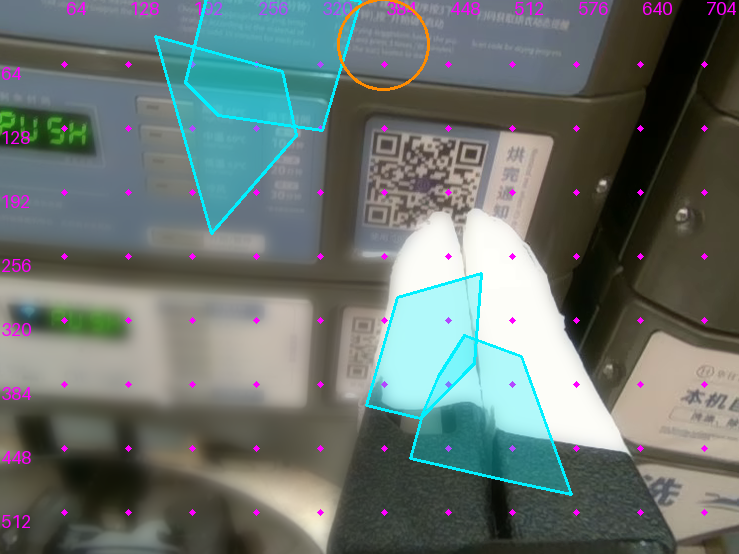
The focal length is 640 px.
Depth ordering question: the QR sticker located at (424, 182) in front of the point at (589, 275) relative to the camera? Yep.
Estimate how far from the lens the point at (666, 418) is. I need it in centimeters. 45.3 cm.
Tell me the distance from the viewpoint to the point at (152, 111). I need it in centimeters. 31.6 cm.
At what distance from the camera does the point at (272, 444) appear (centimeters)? 50.0 cm.
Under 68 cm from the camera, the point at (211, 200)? Yep.
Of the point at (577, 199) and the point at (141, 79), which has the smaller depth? The point at (141, 79).
